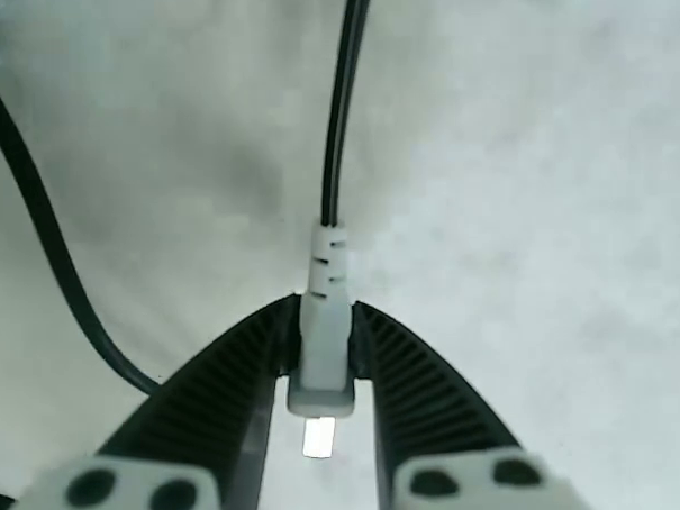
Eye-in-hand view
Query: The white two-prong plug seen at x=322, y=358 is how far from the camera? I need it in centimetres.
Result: approx. 12.0 cm
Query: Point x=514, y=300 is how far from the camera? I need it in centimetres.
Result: approx. 13.8 cm
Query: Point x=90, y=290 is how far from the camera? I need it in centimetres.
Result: approx. 14.5 cm
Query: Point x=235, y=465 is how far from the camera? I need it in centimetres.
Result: approx. 8.2 cm
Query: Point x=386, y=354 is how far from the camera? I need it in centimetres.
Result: approx. 10.9 cm
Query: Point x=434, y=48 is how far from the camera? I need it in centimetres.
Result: approx. 10.0 cm
